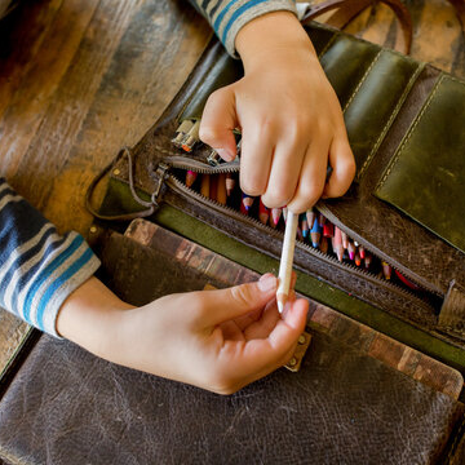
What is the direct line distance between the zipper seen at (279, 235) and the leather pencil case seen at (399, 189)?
Around 7.6cm

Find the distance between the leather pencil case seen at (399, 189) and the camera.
Around 34.2cm

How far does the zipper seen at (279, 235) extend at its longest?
Around 19.0cm

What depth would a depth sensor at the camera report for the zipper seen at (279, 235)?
Around 36.4cm

